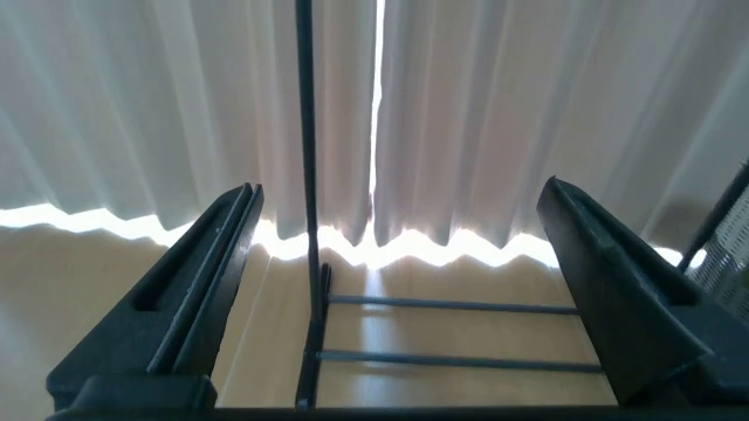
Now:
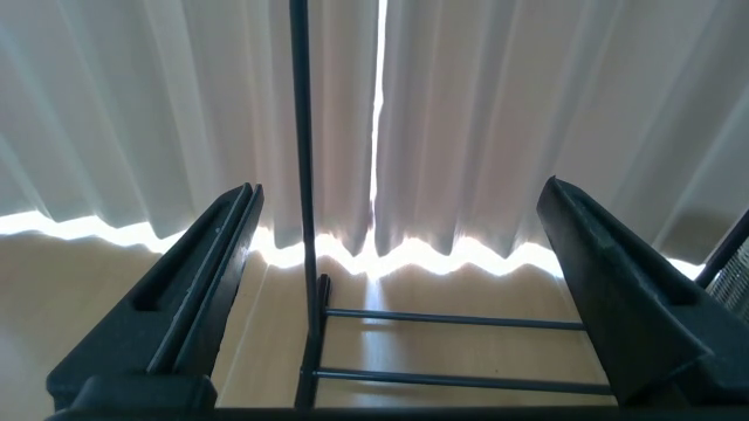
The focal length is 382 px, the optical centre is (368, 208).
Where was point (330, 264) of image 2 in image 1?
[331, 255]
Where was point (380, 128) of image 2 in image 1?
[379, 123]
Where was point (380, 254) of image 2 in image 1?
[380, 244]
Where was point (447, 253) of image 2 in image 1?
[444, 244]
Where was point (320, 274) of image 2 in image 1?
[321, 264]
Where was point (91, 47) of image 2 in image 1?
[104, 45]
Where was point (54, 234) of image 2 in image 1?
[64, 227]
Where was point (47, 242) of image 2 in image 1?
[56, 235]
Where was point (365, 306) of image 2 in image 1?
[365, 294]
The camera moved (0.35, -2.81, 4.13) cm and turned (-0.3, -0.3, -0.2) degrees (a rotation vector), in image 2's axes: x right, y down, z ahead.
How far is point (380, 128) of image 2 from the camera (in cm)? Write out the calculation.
In image 1: (379, 123)
Lens distortion: small
Corrected for the turn = (379, 123) rotated by (0.3, 0.3, 0.2) degrees = (381, 121)
Shift in y = 121 - 128 = -7 px, too small to triangulate
Depth by eye ≈ 86.6 cm
